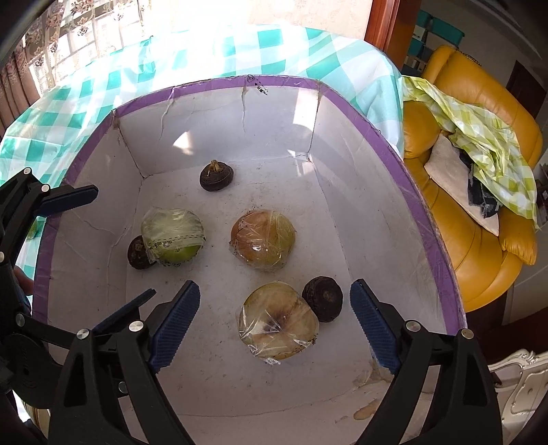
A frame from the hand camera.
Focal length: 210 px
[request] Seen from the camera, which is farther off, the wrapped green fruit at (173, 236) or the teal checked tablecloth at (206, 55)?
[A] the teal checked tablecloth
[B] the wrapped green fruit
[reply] A
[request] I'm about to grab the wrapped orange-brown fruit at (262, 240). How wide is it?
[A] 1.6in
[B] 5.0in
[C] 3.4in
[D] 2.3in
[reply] D
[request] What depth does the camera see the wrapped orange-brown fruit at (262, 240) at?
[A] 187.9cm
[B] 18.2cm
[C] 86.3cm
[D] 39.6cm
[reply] B
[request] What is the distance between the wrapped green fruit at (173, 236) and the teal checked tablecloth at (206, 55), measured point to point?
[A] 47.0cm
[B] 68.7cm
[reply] A
